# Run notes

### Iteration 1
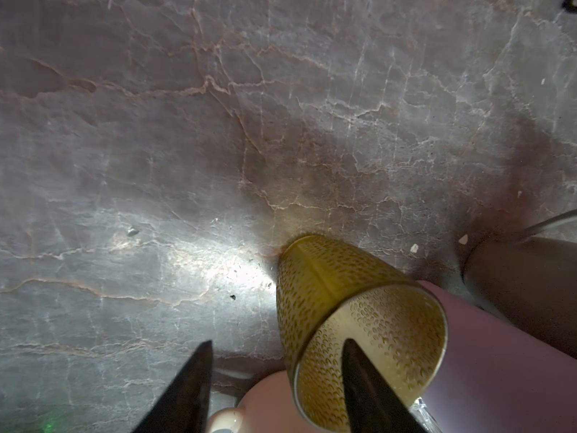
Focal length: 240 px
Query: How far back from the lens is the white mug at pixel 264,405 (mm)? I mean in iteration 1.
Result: 174 mm.
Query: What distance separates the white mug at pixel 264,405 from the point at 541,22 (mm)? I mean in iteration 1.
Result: 315 mm.

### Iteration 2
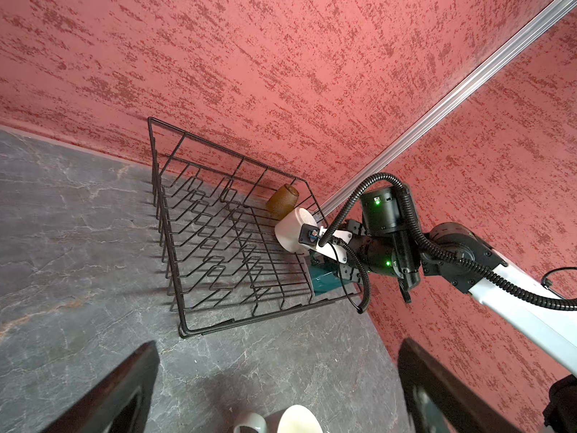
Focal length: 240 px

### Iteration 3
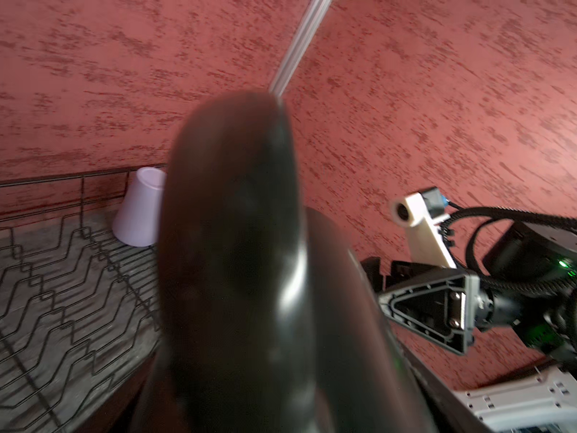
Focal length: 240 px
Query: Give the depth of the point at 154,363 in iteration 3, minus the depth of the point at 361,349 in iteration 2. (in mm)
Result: -583 mm.
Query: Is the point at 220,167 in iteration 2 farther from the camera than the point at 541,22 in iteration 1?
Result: Yes.
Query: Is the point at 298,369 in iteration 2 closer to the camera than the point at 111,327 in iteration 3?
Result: No.
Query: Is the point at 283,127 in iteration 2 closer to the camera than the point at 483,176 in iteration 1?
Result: No.
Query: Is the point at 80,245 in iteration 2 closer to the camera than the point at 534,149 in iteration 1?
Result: No.
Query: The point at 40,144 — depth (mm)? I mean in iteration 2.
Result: 356 mm.
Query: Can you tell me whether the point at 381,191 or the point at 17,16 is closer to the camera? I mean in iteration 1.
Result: The point at 17,16.
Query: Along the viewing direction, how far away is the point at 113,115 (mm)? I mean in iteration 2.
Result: 405 mm.
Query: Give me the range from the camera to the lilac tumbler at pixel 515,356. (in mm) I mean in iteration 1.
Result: 129 mm.
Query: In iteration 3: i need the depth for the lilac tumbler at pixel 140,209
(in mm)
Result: 435 mm.
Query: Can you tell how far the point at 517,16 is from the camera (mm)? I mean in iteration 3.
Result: 535 mm.
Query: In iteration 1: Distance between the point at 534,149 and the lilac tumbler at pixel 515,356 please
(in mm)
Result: 162 mm.
